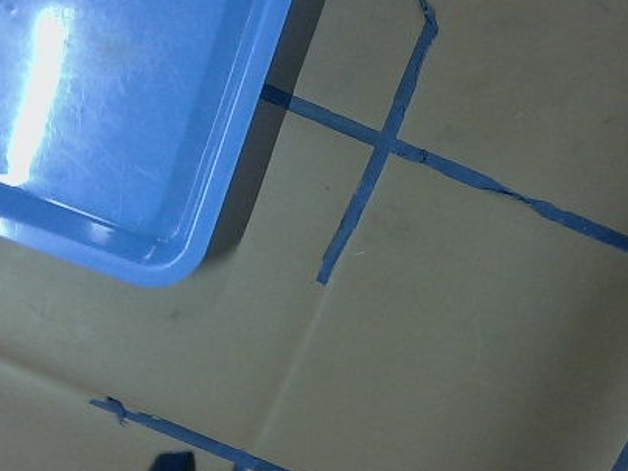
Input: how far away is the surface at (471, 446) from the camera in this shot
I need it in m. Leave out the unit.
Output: 0.495
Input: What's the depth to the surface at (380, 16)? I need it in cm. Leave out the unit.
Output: 43.8
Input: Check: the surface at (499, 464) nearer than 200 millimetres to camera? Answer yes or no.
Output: no
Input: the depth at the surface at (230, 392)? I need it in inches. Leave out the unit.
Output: 19.8
